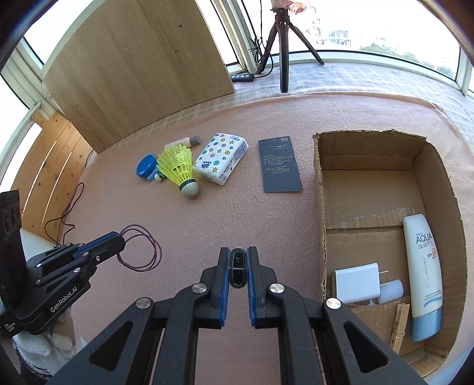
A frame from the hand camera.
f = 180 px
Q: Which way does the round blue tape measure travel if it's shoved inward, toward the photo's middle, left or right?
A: right
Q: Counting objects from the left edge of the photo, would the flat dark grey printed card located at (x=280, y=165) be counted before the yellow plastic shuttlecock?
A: no
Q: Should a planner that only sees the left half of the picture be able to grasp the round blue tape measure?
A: yes
